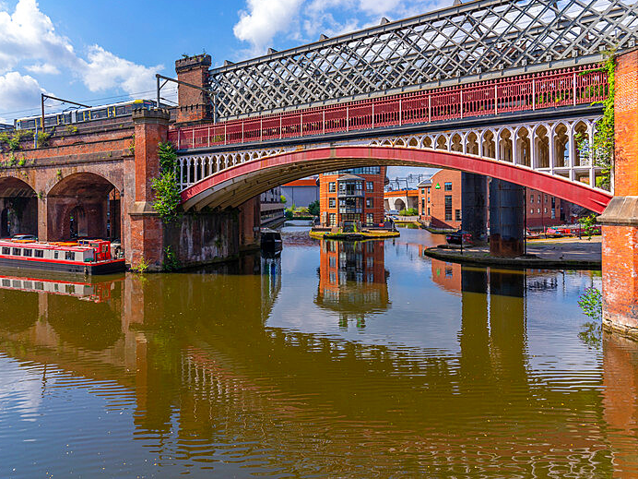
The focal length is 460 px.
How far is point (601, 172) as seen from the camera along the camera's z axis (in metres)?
15.2

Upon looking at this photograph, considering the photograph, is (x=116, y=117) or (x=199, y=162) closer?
(x=199, y=162)

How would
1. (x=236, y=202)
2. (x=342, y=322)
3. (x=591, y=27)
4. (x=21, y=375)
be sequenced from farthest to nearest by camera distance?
(x=236, y=202)
(x=591, y=27)
(x=342, y=322)
(x=21, y=375)

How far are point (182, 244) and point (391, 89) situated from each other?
52.3ft

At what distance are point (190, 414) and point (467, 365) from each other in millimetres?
6697

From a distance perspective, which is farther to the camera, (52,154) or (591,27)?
(52,154)

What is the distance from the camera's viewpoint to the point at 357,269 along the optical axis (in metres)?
29.1

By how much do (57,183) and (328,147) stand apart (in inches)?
790

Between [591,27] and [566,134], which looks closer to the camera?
[566,134]

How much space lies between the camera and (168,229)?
26.4m

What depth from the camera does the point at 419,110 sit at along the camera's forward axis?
1880 cm

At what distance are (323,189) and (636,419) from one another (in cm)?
5525

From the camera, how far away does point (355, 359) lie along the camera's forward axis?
39.3 ft

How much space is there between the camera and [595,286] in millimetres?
22525

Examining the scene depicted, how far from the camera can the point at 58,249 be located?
25458 mm

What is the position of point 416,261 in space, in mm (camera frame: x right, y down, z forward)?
(6575, 1475, 32629)

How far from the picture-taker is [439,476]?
22.5ft

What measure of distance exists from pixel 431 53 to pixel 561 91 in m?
13.8

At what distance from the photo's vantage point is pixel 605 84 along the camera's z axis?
14.9 m

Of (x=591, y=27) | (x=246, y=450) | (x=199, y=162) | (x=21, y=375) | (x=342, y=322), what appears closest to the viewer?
(x=246, y=450)

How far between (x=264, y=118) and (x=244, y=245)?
16951 millimetres

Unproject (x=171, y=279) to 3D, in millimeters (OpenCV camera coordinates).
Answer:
(-7920, 2122, 24129)

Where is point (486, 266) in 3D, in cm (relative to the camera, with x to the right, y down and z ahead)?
(1016, 159, 2964)
